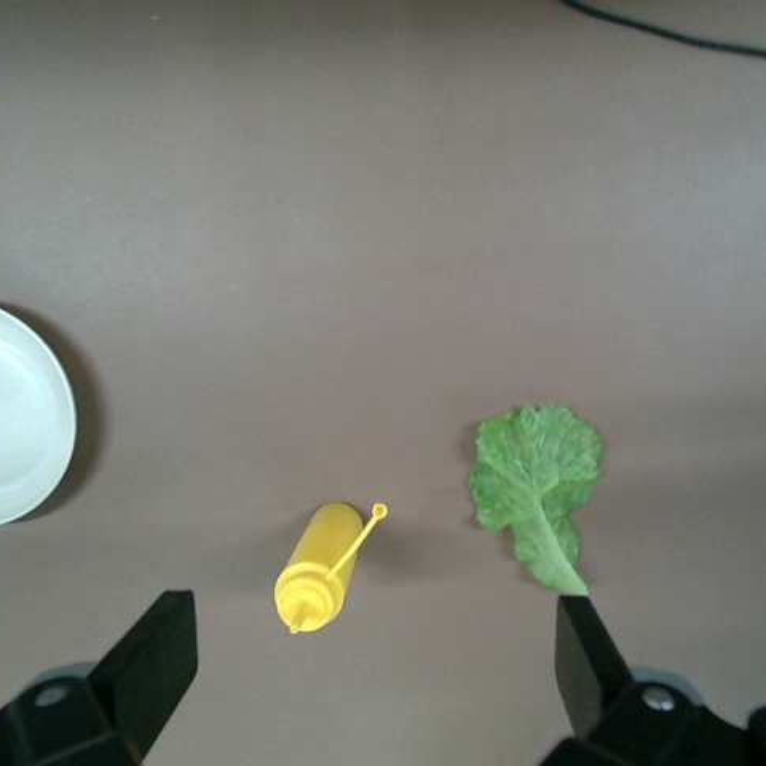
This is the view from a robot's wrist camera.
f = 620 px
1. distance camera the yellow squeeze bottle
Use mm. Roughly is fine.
409 mm
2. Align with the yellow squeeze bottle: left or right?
Left
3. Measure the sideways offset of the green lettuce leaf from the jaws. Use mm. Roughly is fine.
113 mm right
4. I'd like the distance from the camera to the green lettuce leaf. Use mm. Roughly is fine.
533 mm
